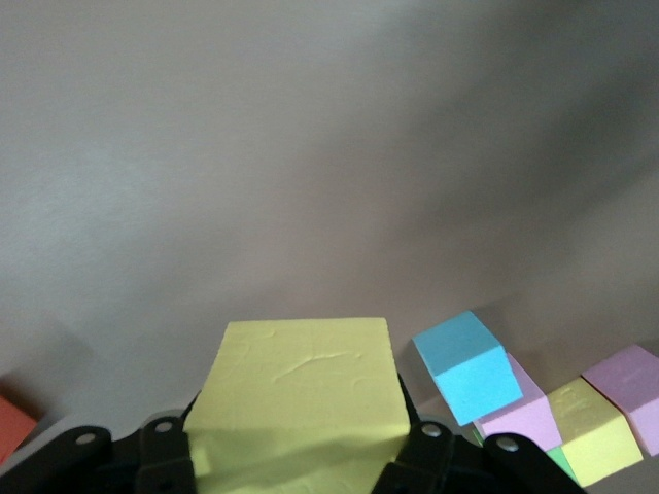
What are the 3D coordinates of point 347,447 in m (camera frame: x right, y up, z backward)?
(0.004, -0.056, -0.113)

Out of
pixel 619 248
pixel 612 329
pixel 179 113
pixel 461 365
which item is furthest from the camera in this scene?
pixel 612 329

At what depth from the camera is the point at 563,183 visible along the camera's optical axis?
1.104ft

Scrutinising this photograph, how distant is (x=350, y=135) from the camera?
1.004 feet

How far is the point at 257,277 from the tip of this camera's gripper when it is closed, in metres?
0.185

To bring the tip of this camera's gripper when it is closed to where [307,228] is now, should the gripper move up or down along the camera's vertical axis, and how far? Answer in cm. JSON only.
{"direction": "up", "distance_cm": 8.1}

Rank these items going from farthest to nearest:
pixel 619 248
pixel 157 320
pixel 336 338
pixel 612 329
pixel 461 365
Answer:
1. pixel 612 329
2. pixel 619 248
3. pixel 157 320
4. pixel 461 365
5. pixel 336 338

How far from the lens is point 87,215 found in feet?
1.004

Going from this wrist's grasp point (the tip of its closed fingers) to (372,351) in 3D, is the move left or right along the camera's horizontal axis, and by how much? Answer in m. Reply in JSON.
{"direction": "right", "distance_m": 0.024}

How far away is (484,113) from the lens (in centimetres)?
31.1

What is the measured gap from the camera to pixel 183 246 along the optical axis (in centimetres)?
32.1

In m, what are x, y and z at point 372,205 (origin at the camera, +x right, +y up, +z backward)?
(0.032, 0.038, -0.326)

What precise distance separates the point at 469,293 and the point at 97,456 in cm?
32.0

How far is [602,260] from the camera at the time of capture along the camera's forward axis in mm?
366

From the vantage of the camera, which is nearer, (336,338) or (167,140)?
(336,338)

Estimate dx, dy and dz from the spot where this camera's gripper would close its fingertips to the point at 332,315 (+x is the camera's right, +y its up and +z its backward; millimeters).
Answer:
(10, 5, -191)

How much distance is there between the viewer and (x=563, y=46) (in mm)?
301

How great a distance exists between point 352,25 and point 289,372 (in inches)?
9.91

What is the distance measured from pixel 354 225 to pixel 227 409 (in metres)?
0.229

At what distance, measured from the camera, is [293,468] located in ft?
0.374

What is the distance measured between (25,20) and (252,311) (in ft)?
0.846

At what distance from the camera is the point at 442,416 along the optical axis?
40.6cm

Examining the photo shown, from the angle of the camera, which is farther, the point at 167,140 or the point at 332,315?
the point at 332,315

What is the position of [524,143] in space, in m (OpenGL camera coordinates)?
(0.156, 0.088, -0.322)

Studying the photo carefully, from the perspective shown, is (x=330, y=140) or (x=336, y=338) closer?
(x=336, y=338)

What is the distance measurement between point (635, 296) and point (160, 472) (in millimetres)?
444

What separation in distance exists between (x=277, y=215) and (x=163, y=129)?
0.345 feet
